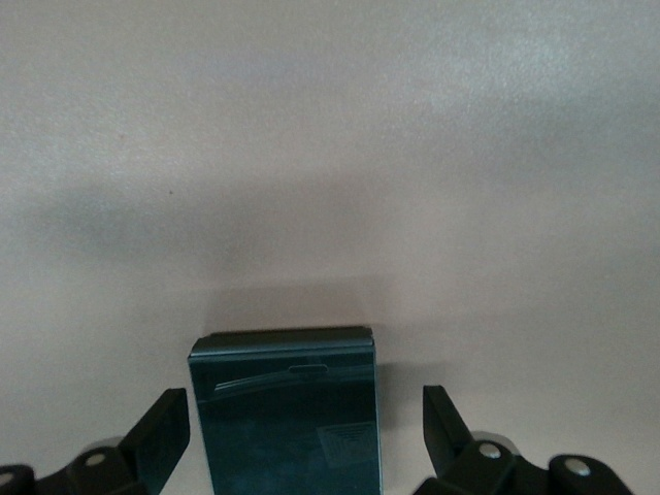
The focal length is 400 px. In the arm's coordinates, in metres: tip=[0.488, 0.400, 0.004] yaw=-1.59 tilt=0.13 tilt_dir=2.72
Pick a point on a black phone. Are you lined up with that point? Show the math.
Black phone: at (288, 422)
Going straight down, the gripper lands at: (306, 394)
Error right in the picture ≈ -0.006 m
Error up in the picture ≈ -0.005 m
Picture right, in the arm's axes = (cos(yaw), sin(yaw)) = (cos(-1.59), sin(-1.59)) = (-0.019, -1.000)
Picture up, in the arm's axes = (-sin(yaw), cos(yaw)) = (1.000, -0.019)
Move = error right · picture right + error up · picture up = -0.006 · (-0.019, -1.000) + (-0.005) · (1.000, -0.019) = (-0.005, 0.006) m
New position = tip + move = (0.488, 0.400) + (-0.005, 0.006) = (0.483, 0.406) m
Distance to move = √((-0.005)² + 0.006²) = 0.008 m
Lined up (within 0.02 m)? 0.008 < 0.02, so yes
